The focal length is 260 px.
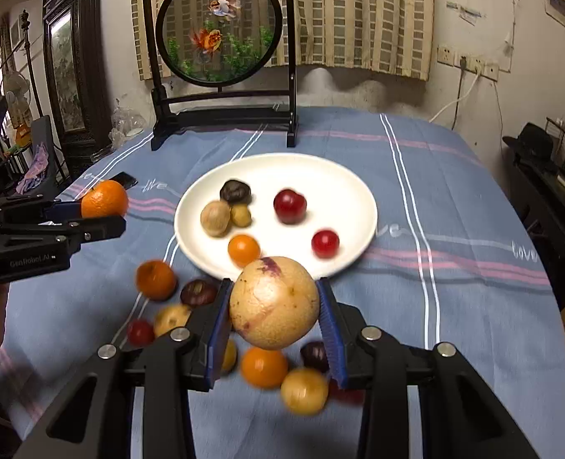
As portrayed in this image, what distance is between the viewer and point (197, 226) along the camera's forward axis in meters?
0.322

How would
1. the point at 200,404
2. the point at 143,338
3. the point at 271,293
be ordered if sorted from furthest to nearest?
1. the point at 143,338
2. the point at 200,404
3. the point at 271,293

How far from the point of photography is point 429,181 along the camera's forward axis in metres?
0.382

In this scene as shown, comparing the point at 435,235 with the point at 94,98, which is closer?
the point at 435,235

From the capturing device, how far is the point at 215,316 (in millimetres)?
89

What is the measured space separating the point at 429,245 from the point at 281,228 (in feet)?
0.621

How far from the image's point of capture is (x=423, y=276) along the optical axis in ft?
0.827

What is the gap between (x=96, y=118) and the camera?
1183 millimetres

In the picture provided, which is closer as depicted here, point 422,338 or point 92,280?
point 422,338

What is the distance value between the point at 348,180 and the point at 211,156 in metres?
0.277

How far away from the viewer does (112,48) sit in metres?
1.017

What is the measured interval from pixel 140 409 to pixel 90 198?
0.185 meters

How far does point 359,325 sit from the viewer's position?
0.275 feet

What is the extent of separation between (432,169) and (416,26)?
2.468 ft

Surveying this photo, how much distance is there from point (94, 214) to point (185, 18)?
52.2 centimetres

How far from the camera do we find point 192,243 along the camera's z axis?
11.47 inches

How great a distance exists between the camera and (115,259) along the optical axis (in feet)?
0.963

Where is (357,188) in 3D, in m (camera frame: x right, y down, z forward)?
(0.104, -0.056, 0.341)

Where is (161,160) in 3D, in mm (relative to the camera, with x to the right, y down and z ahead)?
(-264, -148, 501)

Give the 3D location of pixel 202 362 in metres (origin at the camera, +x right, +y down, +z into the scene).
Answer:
(-0.024, 0.041, 0.068)

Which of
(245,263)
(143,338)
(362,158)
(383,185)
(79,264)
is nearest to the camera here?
(143,338)

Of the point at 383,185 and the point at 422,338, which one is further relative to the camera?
the point at 383,185

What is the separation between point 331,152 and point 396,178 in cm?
14.0
